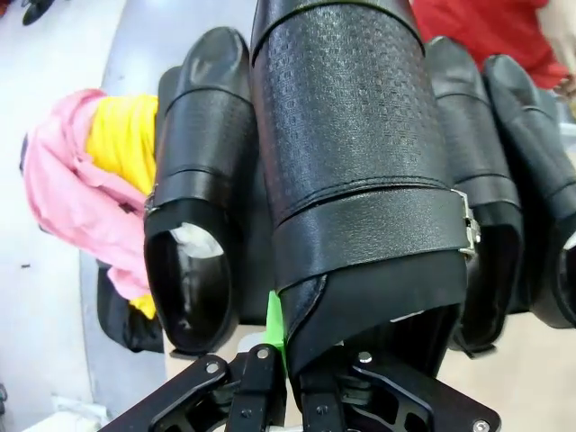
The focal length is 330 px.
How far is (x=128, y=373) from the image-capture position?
124.0cm

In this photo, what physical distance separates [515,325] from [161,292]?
427 mm

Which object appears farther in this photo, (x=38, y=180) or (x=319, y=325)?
(x=38, y=180)

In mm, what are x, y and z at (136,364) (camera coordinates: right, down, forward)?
(-683, 636, 1243)

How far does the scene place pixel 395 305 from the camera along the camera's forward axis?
0.293ft

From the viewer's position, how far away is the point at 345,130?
0.10 m

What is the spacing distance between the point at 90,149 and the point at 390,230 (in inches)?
26.02

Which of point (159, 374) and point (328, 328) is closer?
point (328, 328)

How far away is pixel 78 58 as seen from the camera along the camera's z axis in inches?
56.65

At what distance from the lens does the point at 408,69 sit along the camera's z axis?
0.10m

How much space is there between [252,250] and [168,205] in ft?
0.37

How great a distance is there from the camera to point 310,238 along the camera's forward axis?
0.10 metres

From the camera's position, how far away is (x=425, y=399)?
75 mm

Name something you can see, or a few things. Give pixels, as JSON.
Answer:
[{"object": "small metal buckle", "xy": [471, 236]}]

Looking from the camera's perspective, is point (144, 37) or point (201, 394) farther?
point (144, 37)

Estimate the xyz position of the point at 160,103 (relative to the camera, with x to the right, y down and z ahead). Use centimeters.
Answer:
(-12.0, -11.0, 27.3)

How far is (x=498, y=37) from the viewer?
393mm

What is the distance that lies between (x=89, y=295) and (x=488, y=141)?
1579 mm
